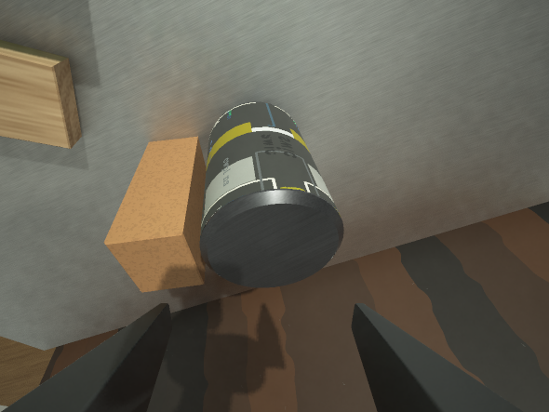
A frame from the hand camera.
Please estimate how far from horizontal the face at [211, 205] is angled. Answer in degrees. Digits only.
90
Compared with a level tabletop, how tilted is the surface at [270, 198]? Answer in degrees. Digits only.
45
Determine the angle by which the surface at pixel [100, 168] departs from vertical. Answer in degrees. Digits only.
90
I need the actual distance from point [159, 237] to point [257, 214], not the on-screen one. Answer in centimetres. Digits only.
5
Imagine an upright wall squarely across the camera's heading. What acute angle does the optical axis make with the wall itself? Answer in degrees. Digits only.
42
